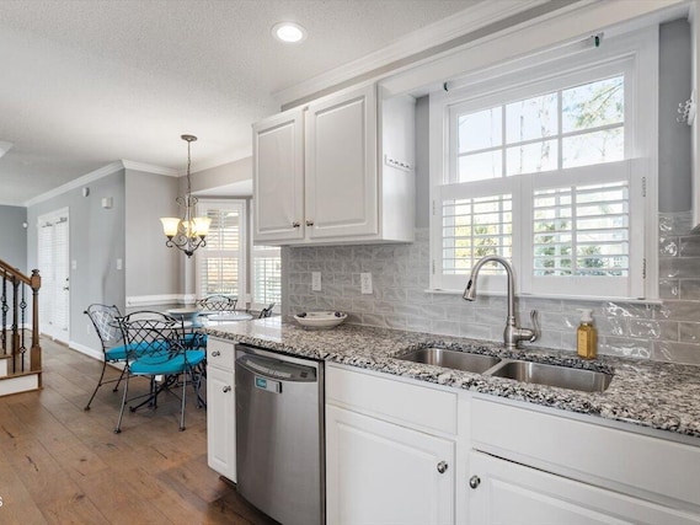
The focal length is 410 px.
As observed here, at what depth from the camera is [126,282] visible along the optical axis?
15.6 feet

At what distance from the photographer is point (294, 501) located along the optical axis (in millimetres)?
1792

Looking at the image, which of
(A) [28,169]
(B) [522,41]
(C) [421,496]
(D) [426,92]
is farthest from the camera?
(A) [28,169]

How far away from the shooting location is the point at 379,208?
2000 mm

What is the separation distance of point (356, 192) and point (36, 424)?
124 inches

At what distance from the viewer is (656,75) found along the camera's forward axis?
1.54m

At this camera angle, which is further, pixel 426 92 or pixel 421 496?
pixel 426 92

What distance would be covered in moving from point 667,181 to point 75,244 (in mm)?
6770

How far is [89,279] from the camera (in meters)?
5.55

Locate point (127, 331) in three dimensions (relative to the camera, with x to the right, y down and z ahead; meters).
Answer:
(-1.76, 0.54, 3.23)

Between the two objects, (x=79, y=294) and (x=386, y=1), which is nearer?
(x=386, y=1)

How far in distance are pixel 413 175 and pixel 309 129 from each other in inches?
25.2

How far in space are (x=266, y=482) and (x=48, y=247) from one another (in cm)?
707

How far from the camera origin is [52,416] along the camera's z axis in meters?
3.36

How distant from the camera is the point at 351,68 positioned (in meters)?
2.39

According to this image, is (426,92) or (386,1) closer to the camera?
(386,1)

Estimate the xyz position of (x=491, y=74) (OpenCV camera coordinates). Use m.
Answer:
(0.67, -0.89, 1.91)

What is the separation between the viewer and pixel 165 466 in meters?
2.50

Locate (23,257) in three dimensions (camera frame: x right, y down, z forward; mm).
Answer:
(-6362, -97, 8000)

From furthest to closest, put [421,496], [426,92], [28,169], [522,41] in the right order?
[28,169] > [426,92] > [522,41] > [421,496]

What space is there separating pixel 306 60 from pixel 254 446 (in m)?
2.11

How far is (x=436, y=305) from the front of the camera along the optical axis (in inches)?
83.4

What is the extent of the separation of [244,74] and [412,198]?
1346 millimetres
